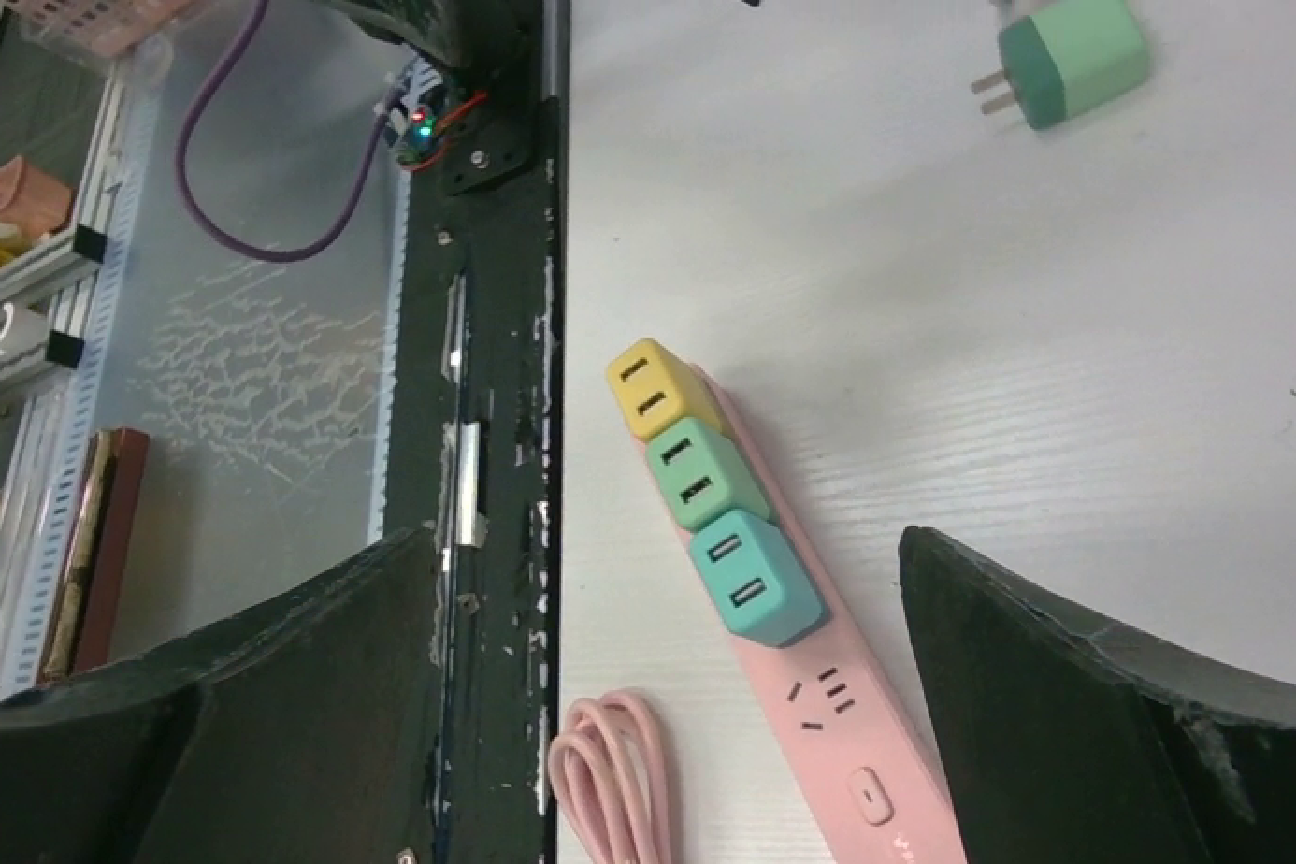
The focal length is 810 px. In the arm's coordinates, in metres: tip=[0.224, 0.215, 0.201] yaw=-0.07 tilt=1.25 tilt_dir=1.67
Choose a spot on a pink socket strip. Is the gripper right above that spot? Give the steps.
Pink socket strip: pixel (864, 767)
Going straight down, the gripper lands at: (895, 636)
Gap right in the picture ~ -0.009 m
Gap up in the picture ~ -0.047 m
Picture right, in the arm's axes = (cos(yaw), sin(yaw)) = (cos(-0.07), sin(-0.07)) = (0.998, -0.070)
Picture up, in the arm's axes = (-sin(yaw), cos(yaw)) = (0.070, 0.998)
Move = gap right * picture right + gap up * picture up = -0.009 * (0.998, -0.070) + (-0.047) * (0.070, 0.998) = (-0.012, -0.046) m
New position = tip + move = (0.224, 0.215) + (-0.012, -0.046) = (0.212, 0.169) m
Length of the move = sqrt((-0.012)**2 + (-0.046)**2) = 0.048 m
Lined up (within 0.02 m)? 0.048 >= 0.02, so no
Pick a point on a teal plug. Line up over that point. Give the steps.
Teal plug: pixel (765, 597)
Going straight down, the gripper lands at: (895, 636)
Gap right in the picture ~ -0.026 m
Gap up in the picture ~ 0.007 m
Picture right, in the arm's axes = (cos(yaw), sin(yaw)) = (cos(-0.07), sin(-0.07)) = (0.998, -0.070)
Picture up, in the arm's axes = (-sin(yaw), cos(yaw)) = (0.070, 0.998)
Move = gap right * picture right + gap up * picture up = -0.026 * (0.998, -0.070) + 0.007 * (0.070, 0.998) = (-0.025, 0.009) m
New position = tip + move = (0.224, 0.215) + (-0.025, 0.009) = (0.199, 0.224) m
Length of the move = sqrt((-0.025)**2 + 0.009**2) = 0.027 m
Lined up already (within 0.02 m)? 0.027 >= 0.02, so no
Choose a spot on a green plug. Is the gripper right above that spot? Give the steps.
Green plug: pixel (1074, 51)
Going straight down, the gripper lands at: (895, 636)
Gap right in the picture ~ 0.096 m
Gap up in the picture ~ 0.219 m
Picture right, in the arm's axes = (cos(yaw), sin(yaw)) = (cos(-0.07), sin(-0.07)) = (0.998, -0.070)
Picture up, in the arm's axes = (-sin(yaw), cos(yaw)) = (0.070, 0.998)
Move = gap right * picture right + gap up * picture up = 0.096 * (0.998, -0.070) + 0.219 * (0.070, 0.998) = (0.111, 0.212) m
New position = tip + move = (0.224, 0.215) + (0.111, 0.212) = (0.335, 0.427) m
Length of the move = sqrt(0.111**2 + 0.212**2) = 0.239 m
Lined up (within 0.02 m)? 0.239 >= 0.02, so no
